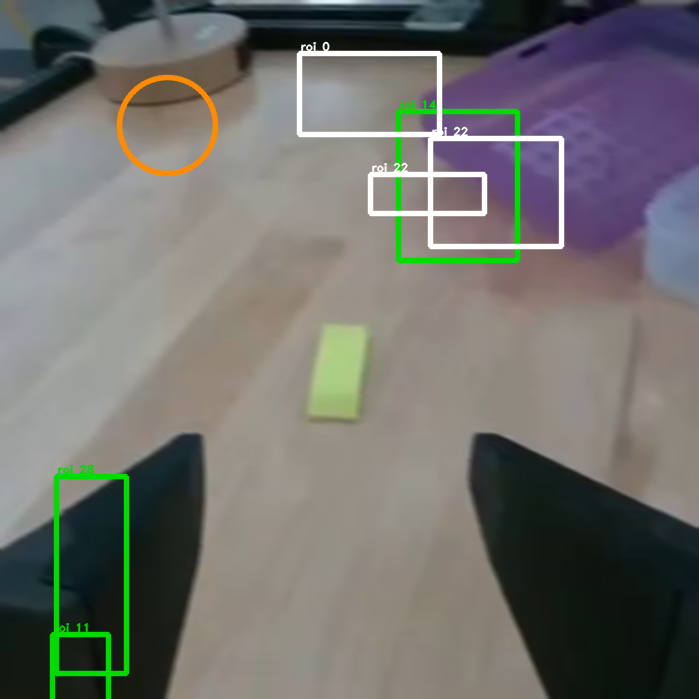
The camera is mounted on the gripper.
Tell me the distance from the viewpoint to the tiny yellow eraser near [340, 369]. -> 10.4 inches or so.
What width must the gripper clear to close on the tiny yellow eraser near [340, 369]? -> I'd estimate 0.9 inches.
